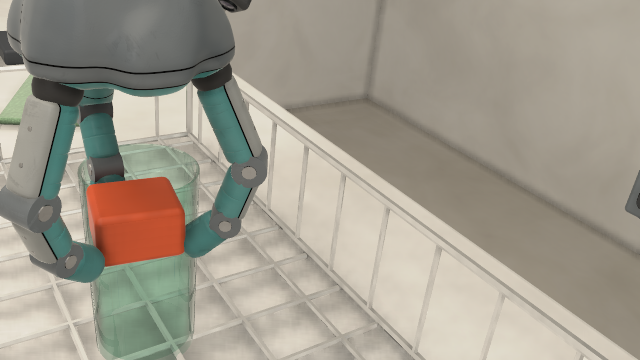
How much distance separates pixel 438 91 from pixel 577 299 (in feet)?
4.144

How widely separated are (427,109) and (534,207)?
770 mm

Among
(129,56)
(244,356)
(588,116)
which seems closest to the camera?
(129,56)

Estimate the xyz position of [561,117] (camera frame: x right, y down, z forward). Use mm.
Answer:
(924, -239, 2339)

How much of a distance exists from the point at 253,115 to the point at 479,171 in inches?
70.00

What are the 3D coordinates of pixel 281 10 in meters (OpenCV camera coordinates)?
(-0.175, -0.772, 2.784)

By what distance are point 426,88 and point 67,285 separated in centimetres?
248.7

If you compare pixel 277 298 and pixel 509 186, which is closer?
pixel 277 298

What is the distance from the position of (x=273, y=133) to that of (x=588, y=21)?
1.855 meters

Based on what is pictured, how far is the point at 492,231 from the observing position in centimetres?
221.3

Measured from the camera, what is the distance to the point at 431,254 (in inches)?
29.13

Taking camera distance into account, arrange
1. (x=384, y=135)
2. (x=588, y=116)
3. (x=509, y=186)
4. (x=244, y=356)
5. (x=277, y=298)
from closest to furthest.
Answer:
(x=244, y=356) < (x=277, y=298) < (x=588, y=116) < (x=509, y=186) < (x=384, y=135)

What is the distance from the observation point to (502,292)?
0.453 m

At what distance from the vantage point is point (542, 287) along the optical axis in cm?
193.9

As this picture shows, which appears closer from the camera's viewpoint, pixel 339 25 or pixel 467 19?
pixel 467 19

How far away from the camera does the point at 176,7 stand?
0.234 meters

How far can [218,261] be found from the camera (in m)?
0.683

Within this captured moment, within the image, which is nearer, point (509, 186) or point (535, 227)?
point (535, 227)

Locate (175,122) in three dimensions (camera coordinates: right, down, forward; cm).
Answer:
(-23.7, -9.4, 100.4)

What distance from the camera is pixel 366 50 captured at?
10.396 feet

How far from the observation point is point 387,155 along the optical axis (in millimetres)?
2694

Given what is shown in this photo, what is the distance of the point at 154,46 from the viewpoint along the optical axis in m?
0.230

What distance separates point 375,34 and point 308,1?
0.468 metres
